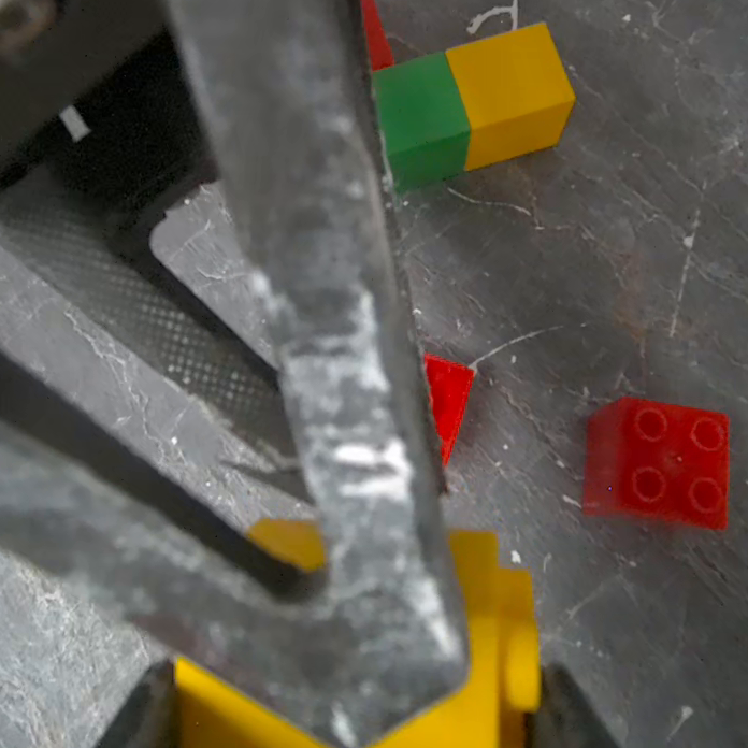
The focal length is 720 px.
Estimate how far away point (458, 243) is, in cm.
27.3
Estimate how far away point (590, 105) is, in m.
0.29
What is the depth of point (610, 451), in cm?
21.8
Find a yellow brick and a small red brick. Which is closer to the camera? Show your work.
Yellow brick: at (511, 72), depth ≈ 25.6 cm
Small red brick: at (655, 448), depth ≈ 21.1 cm
Compare the depths: 21.1 < 25.6
Closer: small red brick
